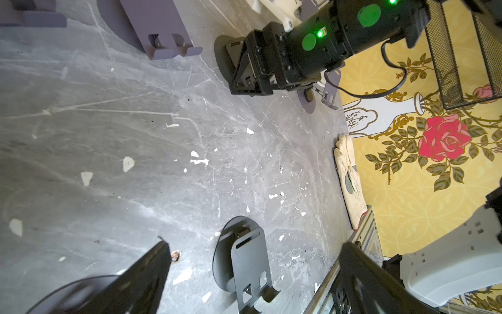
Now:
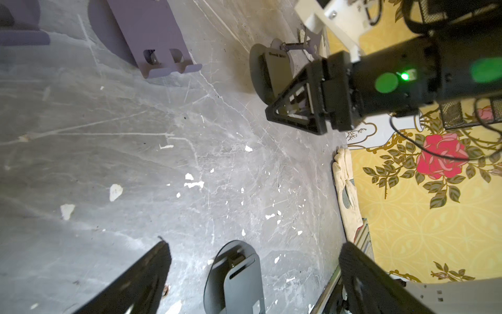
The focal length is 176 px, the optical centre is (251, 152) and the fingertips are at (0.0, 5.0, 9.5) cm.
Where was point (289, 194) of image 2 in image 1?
[291, 177]
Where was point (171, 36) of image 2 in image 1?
[172, 22]
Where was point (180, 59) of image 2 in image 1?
[182, 43]
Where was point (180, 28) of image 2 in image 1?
[181, 17]
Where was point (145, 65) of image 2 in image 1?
[150, 48]
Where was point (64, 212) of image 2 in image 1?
[84, 178]
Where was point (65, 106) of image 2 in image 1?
[81, 84]
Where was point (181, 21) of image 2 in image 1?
[182, 10]
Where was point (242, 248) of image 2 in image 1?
[247, 224]
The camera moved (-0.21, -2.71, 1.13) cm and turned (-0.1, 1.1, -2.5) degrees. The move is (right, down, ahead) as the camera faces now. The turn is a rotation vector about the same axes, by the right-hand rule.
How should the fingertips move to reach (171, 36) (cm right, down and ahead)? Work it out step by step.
In image 1: (172, 22)
Lens distortion: small, but non-square pixels can throw off triangulation
Estimated depth ~ 18.6 cm
Right of the camera ~ -8.6 cm
Down from the camera ~ -11.5 cm
Offset = (right, down, depth) - fingertips = (-8.6, -11.5, 18.6) - (0.0, 5.0, 9.5) = (-8.6, -16.5, 9.1) cm
Would the fingertips close on that exact spot? no
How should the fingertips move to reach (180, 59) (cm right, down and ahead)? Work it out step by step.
In image 1: (182, 43)
Lens distortion: small, but non-square pixels can throw off triangulation
Estimated depth ~ 19.5 cm
Right of the camera ~ -8.0 cm
Down from the camera ~ -9.7 cm
Offset = (right, down, depth) - fingertips = (-8.0, -9.7, 19.5) - (0.0, 5.0, 9.5) = (-8.0, -14.7, 10.0) cm
Would the fingertips close on that exact spot? no
